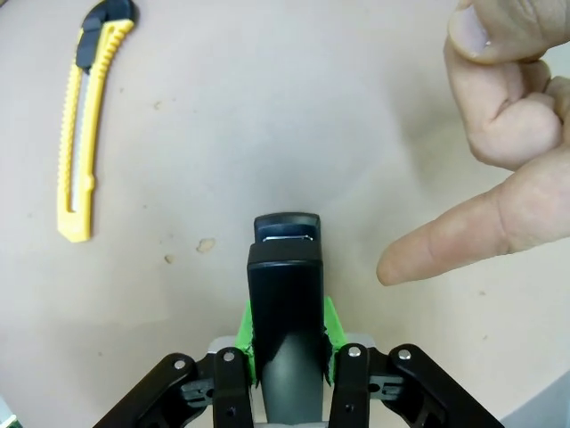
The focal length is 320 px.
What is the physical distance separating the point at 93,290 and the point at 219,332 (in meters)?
0.08

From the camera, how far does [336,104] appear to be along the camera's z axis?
0.507ft

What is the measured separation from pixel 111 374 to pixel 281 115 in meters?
0.20

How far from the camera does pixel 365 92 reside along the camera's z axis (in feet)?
0.50

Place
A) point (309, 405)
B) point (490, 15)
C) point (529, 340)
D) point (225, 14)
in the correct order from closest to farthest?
1. point (490, 15)
2. point (309, 405)
3. point (225, 14)
4. point (529, 340)

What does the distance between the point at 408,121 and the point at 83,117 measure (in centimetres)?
17.7

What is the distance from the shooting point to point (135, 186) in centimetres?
16.2

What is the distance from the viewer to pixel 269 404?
120 mm

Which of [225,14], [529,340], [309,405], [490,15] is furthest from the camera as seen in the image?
[529,340]

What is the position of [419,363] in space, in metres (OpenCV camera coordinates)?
(0.043, 0.046, 0.092)

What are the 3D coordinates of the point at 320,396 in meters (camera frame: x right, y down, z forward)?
(0.014, 0.073, 0.122)

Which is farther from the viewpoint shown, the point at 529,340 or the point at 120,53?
the point at 529,340

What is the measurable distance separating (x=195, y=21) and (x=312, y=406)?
0.648 ft

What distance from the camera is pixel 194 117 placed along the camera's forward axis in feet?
0.51

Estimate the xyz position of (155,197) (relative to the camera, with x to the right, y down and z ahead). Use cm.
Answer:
(-6.9, -1.2, 16.2)

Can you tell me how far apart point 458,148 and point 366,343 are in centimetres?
11.5

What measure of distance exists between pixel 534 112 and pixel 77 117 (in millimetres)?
209

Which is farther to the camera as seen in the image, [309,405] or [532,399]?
[532,399]

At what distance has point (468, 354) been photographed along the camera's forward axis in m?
0.17

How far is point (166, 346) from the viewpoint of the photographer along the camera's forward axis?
174 mm

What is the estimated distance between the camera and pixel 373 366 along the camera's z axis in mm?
97

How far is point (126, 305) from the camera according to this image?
0.17m

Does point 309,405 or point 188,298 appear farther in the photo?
point 188,298
